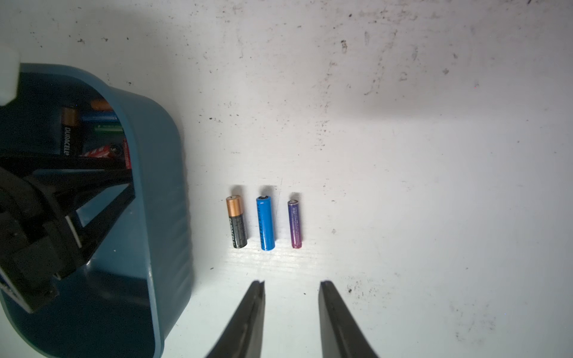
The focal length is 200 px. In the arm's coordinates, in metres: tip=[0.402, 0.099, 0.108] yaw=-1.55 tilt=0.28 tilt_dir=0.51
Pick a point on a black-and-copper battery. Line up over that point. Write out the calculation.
Black-and-copper battery: at (233, 200)
Spot straight below the gripper: (301, 214)
Gap right in the image ≈ -0.063 m
Gap up in the image ≈ 0.010 m
Image right, in the arm's axes = (cos(yaw), sin(yaw)) = (cos(-1.55), sin(-1.55)) = (0.021, -1.000)
Image up, in the arm's axes = (-sin(yaw), cos(yaw)) = (1.000, 0.021)
Move = gap right * image right + gap up * image up = -0.063 * (0.021, -1.000) + 0.010 * (1.000, 0.021) = (0.009, 0.063) m
Goal = tip + move = (0.402, 0.099) + (0.009, 0.063) = (0.411, 0.162) m
Length of the move = sqrt(0.009^2 + 0.063^2) = 0.064 m
Already lined up (within 0.02 m)? 0.064 >= 0.02, so no
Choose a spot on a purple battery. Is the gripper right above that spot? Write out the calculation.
Purple battery: at (293, 203)
Spot straight below the gripper: (301, 214)
Gap right in the image ≈ -0.007 m
Gap up in the image ≈ 0.010 m
Image right, in the arm's axes = (cos(yaw), sin(yaw)) = (cos(-1.55), sin(-1.55)) = (0.021, -1.000)
Image up, in the arm's axes = (-sin(yaw), cos(yaw)) = (1.000, 0.021)
Move = gap right * image right + gap up * image up = -0.007 * (0.021, -1.000) + 0.010 * (1.000, 0.021) = (0.010, 0.007) m
Goal = tip + move = (0.402, 0.099) + (0.010, 0.007) = (0.412, 0.106) m
Length of the move = sqrt(0.010^2 + 0.007^2) = 0.012 m
Lined up (within 0.02 m)? 0.012 < 0.02, so yes
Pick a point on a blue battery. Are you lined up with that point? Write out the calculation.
Blue battery: at (263, 200)
Spot straight below the gripper: (301, 214)
Gap right in the image ≈ -0.035 m
Gap up in the image ≈ 0.012 m
Image right, in the arm's axes = (cos(yaw), sin(yaw)) = (cos(-1.55), sin(-1.55)) = (0.021, -1.000)
Image up, in the arm's axes = (-sin(yaw), cos(yaw)) = (1.000, 0.021)
Move = gap right * image right + gap up * image up = -0.035 * (0.021, -1.000) + 0.012 * (1.000, 0.021) = (0.011, 0.035) m
Goal = tip + move = (0.402, 0.099) + (0.011, 0.035) = (0.413, 0.134) m
Length of the move = sqrt(0.011^2 + 0.035^2) = 0.037 m
Lined up (within 0.02 m)? 0.037 >= 0.02, so no
